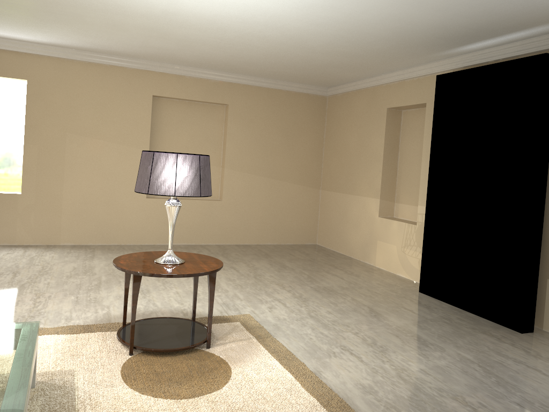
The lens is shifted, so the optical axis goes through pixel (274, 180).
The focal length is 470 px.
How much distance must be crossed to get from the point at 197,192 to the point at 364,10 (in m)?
1.93

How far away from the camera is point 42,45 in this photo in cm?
557

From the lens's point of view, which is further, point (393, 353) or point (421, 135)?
point (421, 135)

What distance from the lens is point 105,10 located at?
4.05 m

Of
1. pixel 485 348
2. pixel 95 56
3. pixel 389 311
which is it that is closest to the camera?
pixel 485 348

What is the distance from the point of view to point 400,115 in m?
5.87

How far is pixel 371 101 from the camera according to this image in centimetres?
610

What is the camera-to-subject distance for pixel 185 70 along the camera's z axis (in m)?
6.25

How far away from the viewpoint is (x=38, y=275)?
14.2ft

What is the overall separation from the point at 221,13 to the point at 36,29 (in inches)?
87.7

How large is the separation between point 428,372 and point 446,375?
0.10m

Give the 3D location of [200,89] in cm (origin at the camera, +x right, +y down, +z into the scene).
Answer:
(-100, -122, 637)

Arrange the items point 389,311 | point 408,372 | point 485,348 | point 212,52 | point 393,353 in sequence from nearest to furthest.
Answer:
point 408,372, point 393,353, point 485,348, point 389,311, point 212,52

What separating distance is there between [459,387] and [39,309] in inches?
112

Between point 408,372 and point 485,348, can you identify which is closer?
point 408,372

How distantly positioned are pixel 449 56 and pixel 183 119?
11.4 ft

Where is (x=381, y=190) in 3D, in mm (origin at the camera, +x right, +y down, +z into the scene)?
(1320, 125, 5828)

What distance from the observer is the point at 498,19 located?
3.55 metres

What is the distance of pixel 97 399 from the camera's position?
7.23 ft

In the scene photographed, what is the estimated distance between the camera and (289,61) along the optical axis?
18.1 feet

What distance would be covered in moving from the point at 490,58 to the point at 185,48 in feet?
10.2

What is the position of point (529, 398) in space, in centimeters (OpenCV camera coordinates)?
(138, 117, 256)

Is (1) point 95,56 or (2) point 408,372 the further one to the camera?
(1) point 95,56
